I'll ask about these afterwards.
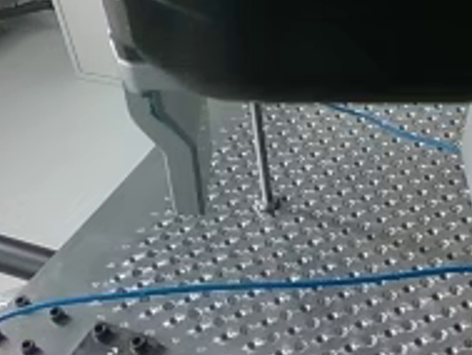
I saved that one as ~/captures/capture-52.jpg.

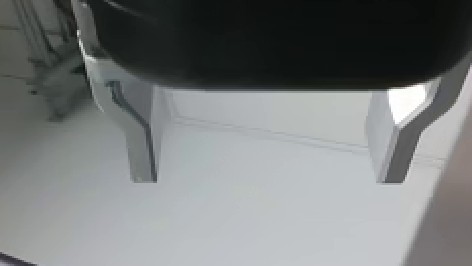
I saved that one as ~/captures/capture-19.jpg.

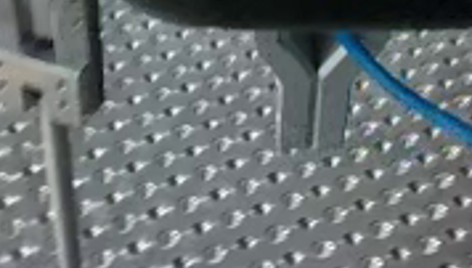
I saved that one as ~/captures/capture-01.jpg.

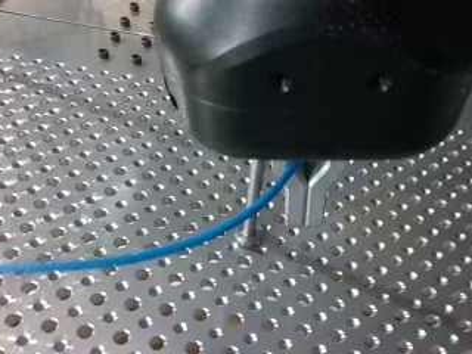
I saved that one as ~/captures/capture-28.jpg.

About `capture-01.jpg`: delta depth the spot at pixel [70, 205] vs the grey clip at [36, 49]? Depth difference is 1.9 inches.
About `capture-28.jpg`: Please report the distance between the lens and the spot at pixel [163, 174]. It's roughly 13.1 inches from the lens.
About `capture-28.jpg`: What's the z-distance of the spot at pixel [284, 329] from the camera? About 10.1 inches.
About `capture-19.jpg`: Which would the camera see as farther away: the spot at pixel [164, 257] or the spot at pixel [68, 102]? The spot at pixel [68, 102] is the more distant one.
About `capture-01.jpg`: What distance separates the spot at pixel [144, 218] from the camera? It's roughly 13.4 inches from the lens.
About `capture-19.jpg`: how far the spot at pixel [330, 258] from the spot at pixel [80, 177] Around 31.7 inches.
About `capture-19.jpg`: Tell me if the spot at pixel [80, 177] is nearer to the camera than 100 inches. Yes.
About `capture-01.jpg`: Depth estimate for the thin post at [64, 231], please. Its depth is about 10.9 inches.
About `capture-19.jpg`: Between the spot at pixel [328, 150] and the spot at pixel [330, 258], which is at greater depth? That's the spot at pixel [328, 150].
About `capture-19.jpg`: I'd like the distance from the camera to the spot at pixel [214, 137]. Its depth is about 73.8 inches.
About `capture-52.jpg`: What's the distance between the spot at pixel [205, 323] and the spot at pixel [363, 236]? Roughly 5.3 inches.
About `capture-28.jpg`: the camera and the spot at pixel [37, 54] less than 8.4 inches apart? No.
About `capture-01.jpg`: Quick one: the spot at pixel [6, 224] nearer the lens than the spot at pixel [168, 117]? Yes.
